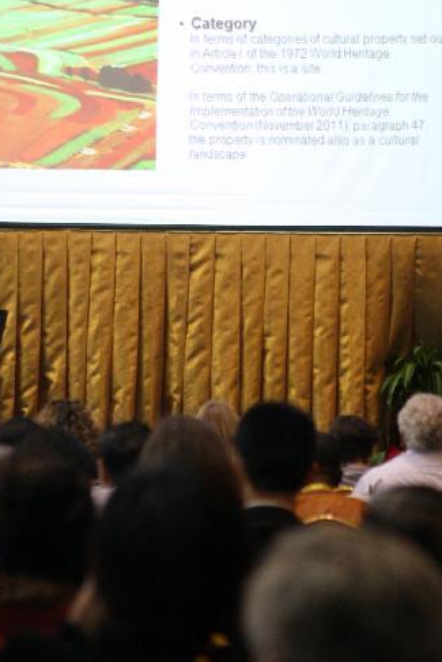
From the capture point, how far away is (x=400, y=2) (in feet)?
55.3

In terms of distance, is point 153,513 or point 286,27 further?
point 286,27

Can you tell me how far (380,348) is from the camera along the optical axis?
1711 cm

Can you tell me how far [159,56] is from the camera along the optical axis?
1713cm

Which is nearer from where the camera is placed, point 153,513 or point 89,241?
point 153,513

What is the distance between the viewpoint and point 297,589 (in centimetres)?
210

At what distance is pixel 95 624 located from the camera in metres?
3.33

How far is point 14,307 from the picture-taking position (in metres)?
17.3

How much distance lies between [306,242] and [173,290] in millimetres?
804

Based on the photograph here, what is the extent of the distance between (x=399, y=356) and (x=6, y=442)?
8.77 metres

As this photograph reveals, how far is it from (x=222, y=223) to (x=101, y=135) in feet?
2.80

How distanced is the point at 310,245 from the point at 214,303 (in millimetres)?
642

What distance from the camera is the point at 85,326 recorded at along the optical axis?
681 inches

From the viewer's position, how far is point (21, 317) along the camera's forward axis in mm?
17329

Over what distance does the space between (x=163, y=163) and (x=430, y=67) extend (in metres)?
1.59

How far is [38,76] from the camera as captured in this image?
17.3 metres

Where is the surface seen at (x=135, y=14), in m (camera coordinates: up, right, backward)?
(1.79, -0.49, -17.17)

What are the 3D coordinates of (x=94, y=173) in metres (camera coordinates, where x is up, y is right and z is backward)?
(0.89, -0.72, -17.16)

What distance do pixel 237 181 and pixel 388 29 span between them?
1193 millimetres

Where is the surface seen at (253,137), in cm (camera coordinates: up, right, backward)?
(108, 18, -1693)
